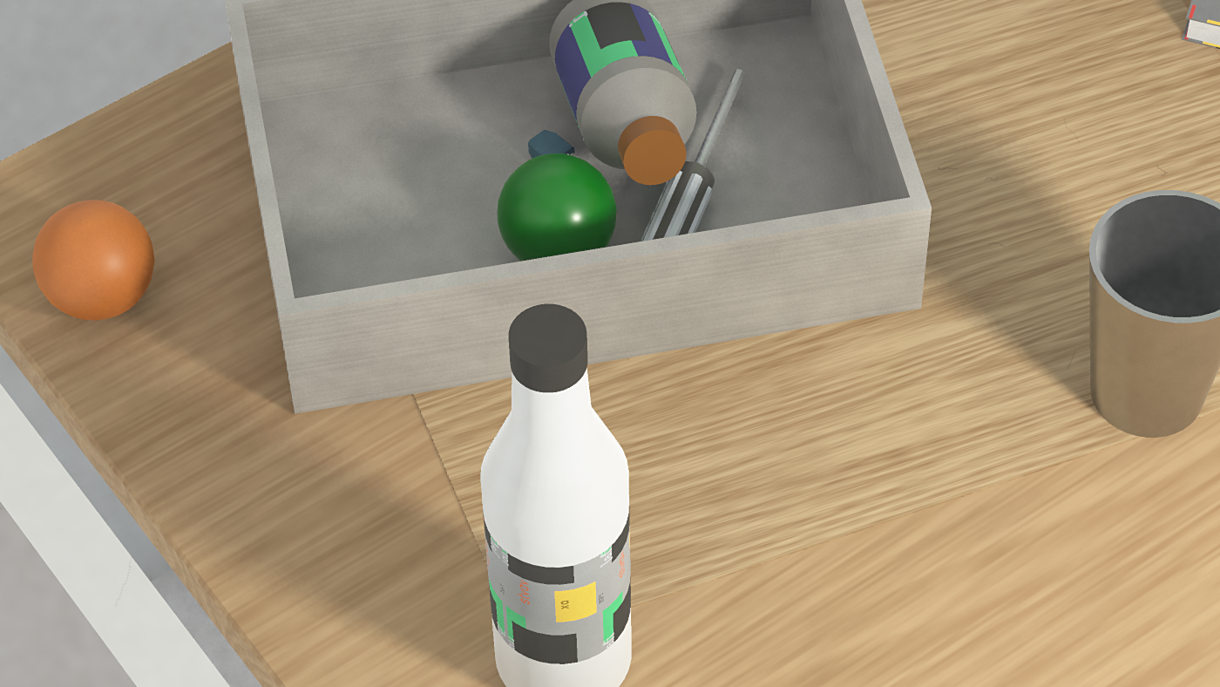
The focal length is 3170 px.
Out of point (613, 608) and point (849, 131), which one is the farther away?
Answer: point (849, 131)
If you measured straight from the ball near (93, 260) to the bottle near (624, 86) with a ruler, what would you get, in feet?
Answer: 0.9
How far away from the viewer does the bottle near (624, 86) sit, in feet?
Answer: 4.9
How far is the ball near (93, 260) from where the picture was taken, in feet?
Answer: 4.8
